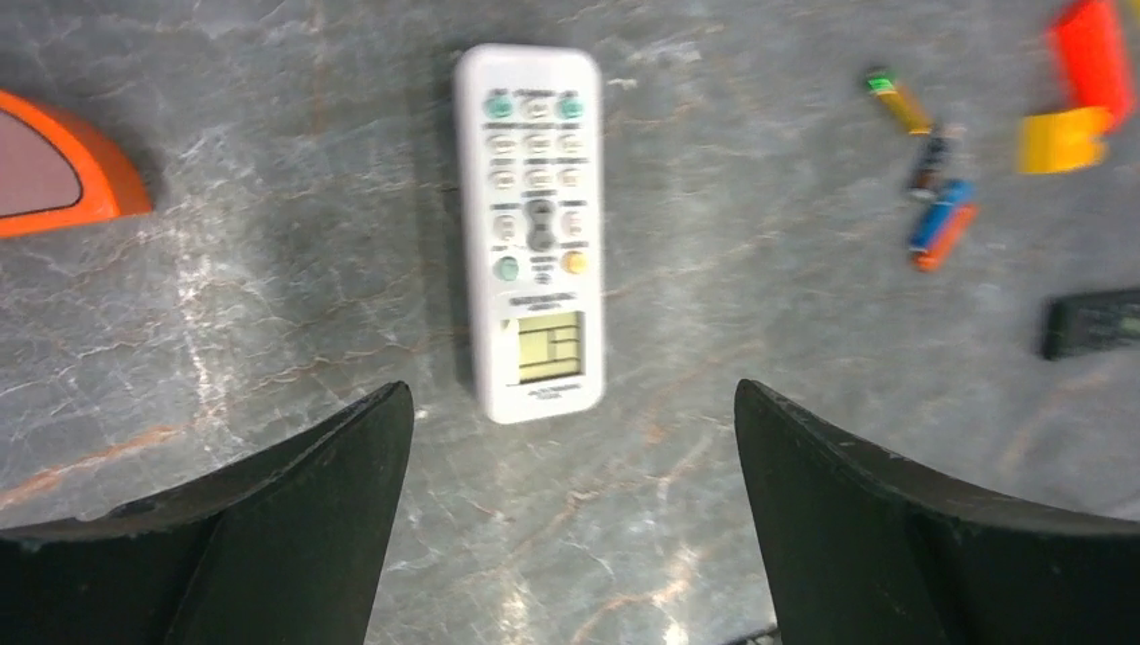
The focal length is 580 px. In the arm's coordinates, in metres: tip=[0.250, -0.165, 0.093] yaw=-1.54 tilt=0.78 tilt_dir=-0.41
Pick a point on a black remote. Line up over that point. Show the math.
Black remote: at (1094, 319)
Going straight down, the gripper lands at: (503, 344)
Offset right in the image: about 0.404 m
Offset up in the image: about -0.026 m (as if seen from straight overhead; perspective puts the point's pixel above the landing spot)
Image right, in the arm's axes = (cos(yaw), sin(yaw)) = (cos(-1.54), sin(-1.54)) = (0.031, -1.000)
Image up, in the arm's axes = (-sin(yaw), cos(yaw)) = (1.000, 0.031)
Move = offset right * image right + offset up * image up = 0.404 * (0.031, -1.000) + (-0.026) * (1.000, 0.031) = (-0.013, -0.405) m
Target = tip + move = (0.250, -0.165) + (-0.013, -0.405) = (0.237, -0.570) m
Length of the move = sqrt((-0.013)^2 + (-0.405)^2) = 0.405 m
Lined up before moving (within 0.02 m)? 0.405 >= 0.02, so no
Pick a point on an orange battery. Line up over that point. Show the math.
Orange battery: at (928, 261)
Going straight down, the gripper lands at: (503, 344)
Offset right in the image: about 0.238 m
Offset up in the image: about 0.019 m
Image right, in the arm's axes = (cos(yaw), sin(yaw)) = (cos(-1.54), sin(-1.54)) = (0.031, -1.000)
Image up, in the arm's axes = (-sin(yaw), cos(yaw)) = (1.000, 0.031)
Move = offset right * image right + offset up * image up = 0.238 * (0.031, -1.000) + 0.019 * (1.000, 0.031) = (0.026, -0.237) m
Target = tip + move = (0.250, -0.165) + (0.026, -0.237) = (0.276, -0.402) m
Length of the move = sqrt(0.026^2 + (-0.237)^2) = 0.238 m
Lined up before moving (within 0.02 m)? 0.238 >= 0.02, so no
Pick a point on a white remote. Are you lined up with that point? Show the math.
White remote: at (528, 88)
Going straight down, the gripper lands at: (503, 344)
Offset right in the image: about 0.011 m
Offset up in the image: about 0.087 m
Image right, in the arm's axes = (cos(yaw), sin(yaw)) = (cos(-1.54), sin(-1.54)) = (0.031, -1.000)
Image up, in the arm's axes = (-sin(yaw), cos(yaw)) = (1.000, 0.031)
Move = offset right * image right + offset up * image up = 0.011 * (0.031, -1.000) + 0.087 * (1.000, 0.031) = (0.087, -0.008) m
Target = tip + move = (0.250, -0.165) + (0.087, -0.008) = (0.337, -0.173) m
Length of the move = sqrt(0.087^2 + (-0.008)^2) = 0.087 m
Lined up (within 0.02 m)? 0.087 >= 0.02, so no
